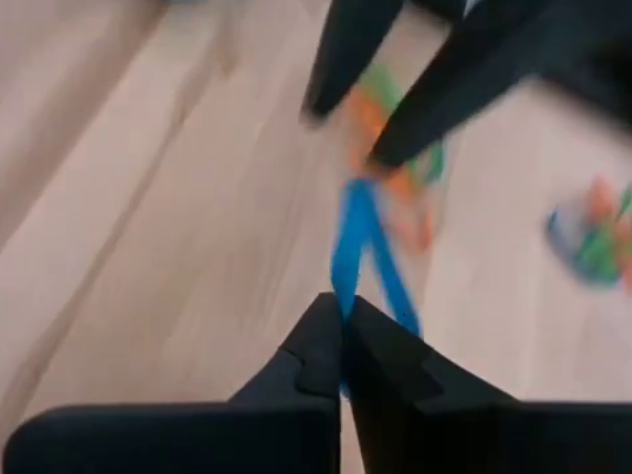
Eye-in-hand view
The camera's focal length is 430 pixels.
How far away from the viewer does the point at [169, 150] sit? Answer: Depth: 25.7 cm.
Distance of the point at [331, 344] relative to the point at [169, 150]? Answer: Around 21.5 cm.
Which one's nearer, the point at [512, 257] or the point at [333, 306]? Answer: The point at [333, 306] is closer to the camera.
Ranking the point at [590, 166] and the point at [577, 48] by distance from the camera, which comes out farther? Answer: Probably the point at [590, 166].
